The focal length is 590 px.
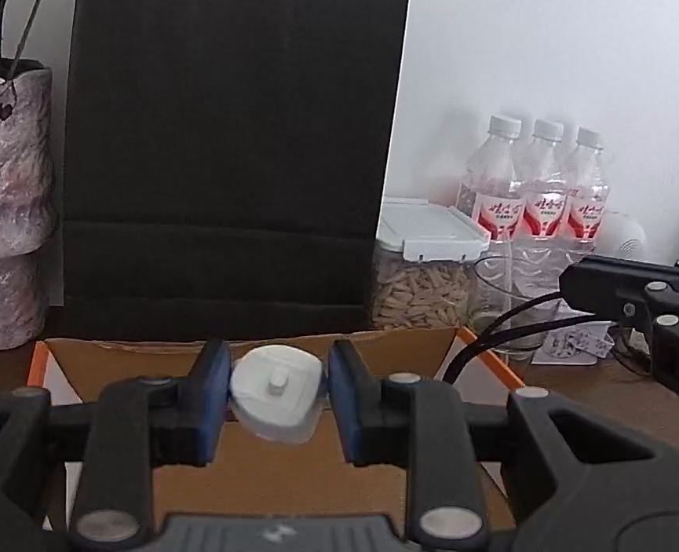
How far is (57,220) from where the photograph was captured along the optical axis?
1.527ft

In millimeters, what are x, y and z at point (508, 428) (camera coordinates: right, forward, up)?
(30, 100, -28)

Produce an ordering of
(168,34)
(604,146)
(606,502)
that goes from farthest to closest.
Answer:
(604,146) > (168,34) > (606,502)

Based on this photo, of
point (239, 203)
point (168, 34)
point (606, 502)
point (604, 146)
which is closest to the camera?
point (606, 502)

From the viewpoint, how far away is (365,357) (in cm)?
46.0

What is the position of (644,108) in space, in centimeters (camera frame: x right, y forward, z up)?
(38.9, 64.6, 19.7)

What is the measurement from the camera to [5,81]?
36.0 centimetres

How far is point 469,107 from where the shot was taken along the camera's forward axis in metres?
0.586

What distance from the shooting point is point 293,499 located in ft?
1.226

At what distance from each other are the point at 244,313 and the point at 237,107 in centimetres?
17.2

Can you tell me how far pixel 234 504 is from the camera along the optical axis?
1.180 feet

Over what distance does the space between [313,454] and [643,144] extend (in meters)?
0.561

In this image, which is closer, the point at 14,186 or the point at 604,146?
the point at 14,186

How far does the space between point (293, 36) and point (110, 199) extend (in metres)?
0.188

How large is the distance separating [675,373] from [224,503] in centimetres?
29.7

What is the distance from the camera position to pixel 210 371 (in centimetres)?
11.4

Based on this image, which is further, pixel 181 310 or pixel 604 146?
pixel 604 146

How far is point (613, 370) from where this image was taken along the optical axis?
0.578m

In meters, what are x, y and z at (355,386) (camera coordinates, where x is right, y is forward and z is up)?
(0.003, 0.114, -0.022)

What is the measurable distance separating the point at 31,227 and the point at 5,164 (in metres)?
0.059

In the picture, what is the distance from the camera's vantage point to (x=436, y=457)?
0.080 meters

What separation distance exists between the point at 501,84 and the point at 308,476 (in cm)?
43.4

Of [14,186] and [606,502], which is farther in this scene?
[14,186]
